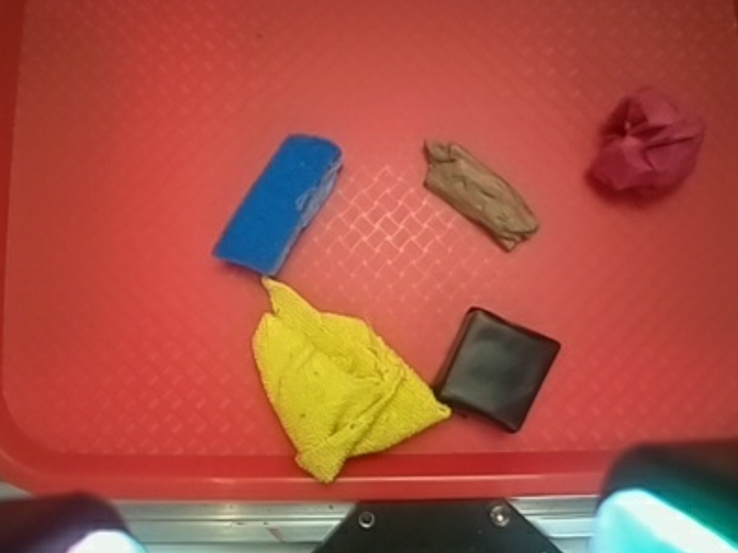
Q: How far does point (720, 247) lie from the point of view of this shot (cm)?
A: 31.8 centimetres
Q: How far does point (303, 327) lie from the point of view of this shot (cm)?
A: 30.1 centimetres
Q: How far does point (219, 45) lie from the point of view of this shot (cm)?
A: 33.7 centimetres
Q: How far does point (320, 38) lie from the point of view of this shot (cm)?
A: 33.7 centimetres
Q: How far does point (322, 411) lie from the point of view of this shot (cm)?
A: 28.4 centimetres
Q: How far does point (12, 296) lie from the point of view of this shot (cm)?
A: 31.5 centimetres
